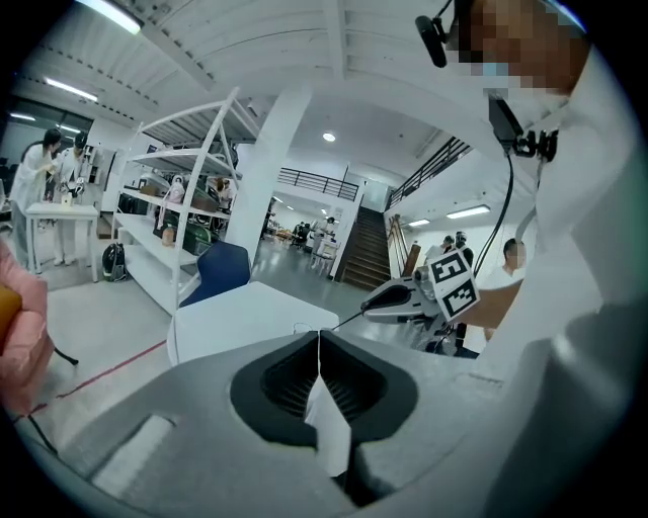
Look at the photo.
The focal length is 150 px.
Depth estimate for pixel (x=236, y=281), please. Report lengths in meters. 1.132
Pixel (x=229, y=301) or pixel (x=227, y=258): which one is nearer the camera? pixel (x=229, y=301)
Pixel (x=225, y=311) and pixel (x=276, y=168): how much farther off is the second one, in meters? 0.703
What's the range from the camera to pixel (x=278, y=161), in meters? 1.315
Along the viewing direction, how far away is pixel (x=234, y=245), in meters? 1.222
Not the pixel distance, the real one: how far is pixel (x=229, y=301) from pixel (x=236, y=281), in meters? 0.478
